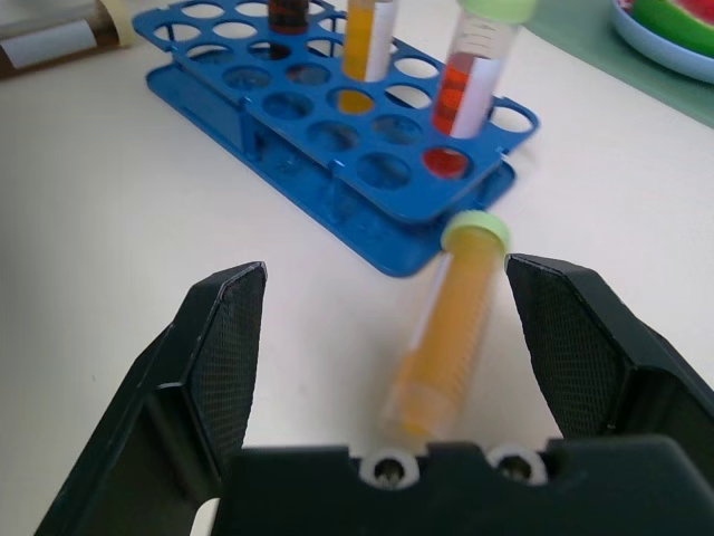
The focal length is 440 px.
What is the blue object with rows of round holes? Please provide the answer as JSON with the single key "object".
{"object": "test tube rack"}
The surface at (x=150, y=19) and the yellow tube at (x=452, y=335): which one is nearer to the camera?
Comparing the surface at (x=150, y=19) with the yellow tube at (x=452, y=335), the nearer to the camera is the yellow tube at (x=452, y=335).
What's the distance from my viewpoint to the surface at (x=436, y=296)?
The surface at (x=436, y=296) appears at a camera distance of 20.7 cm.
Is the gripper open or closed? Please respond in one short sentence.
The gripper is open.
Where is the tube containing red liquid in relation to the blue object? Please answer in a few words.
In the blue rack
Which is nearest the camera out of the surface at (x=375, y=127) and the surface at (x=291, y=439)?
Of the surface at (x=375, y=127) and the surface at (x=291, y=439), the lower depth value goes to the surface at (x=291, y=439).
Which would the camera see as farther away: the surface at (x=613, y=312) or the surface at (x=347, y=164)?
Between the surface at (x=613, y=312) and the surface at (x=347, y=164), the greater distance from the camera belongs to the surface at (x=347, y=164).
